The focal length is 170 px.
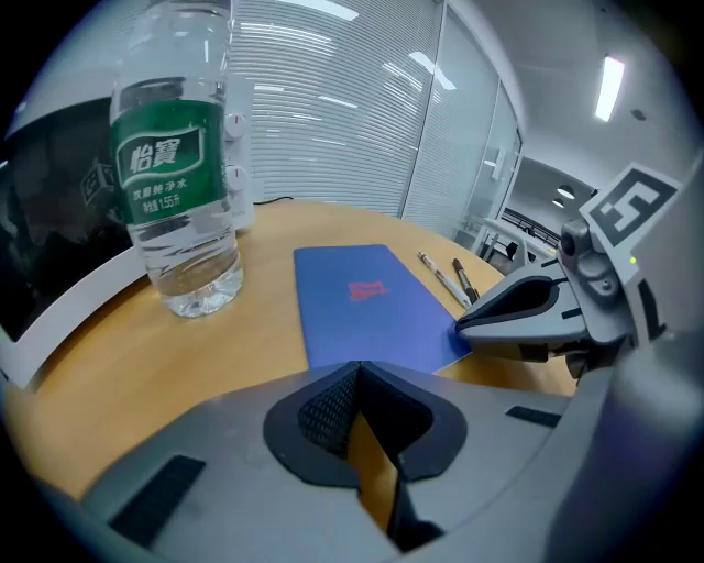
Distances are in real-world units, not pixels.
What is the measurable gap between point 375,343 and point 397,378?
50 mm

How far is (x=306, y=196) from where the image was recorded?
0.687 meters

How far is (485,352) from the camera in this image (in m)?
0.114

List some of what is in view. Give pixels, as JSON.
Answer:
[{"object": "water bottle", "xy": [177, 186]}]

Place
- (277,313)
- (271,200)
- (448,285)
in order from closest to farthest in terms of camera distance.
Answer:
(277,313) < (448,285) < (271,200)

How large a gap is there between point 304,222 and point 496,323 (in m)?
0.372

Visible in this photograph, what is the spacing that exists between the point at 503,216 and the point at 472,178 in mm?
2264

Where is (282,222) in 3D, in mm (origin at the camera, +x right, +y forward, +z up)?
(-160, 336, 129)

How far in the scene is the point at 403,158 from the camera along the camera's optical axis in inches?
33.49

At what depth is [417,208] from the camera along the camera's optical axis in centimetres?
119.2

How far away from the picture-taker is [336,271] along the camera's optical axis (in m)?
0.208

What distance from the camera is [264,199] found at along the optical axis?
0.571 metres

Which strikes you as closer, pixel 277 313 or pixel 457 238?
pixel 277 313

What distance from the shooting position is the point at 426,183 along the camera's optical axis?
3.536 ft

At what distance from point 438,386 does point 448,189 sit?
5.562ft

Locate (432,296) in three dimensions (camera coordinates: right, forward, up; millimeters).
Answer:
(97, 195, -19)

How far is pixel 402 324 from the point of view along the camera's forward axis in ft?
0.494

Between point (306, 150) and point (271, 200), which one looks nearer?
point (271, 200)
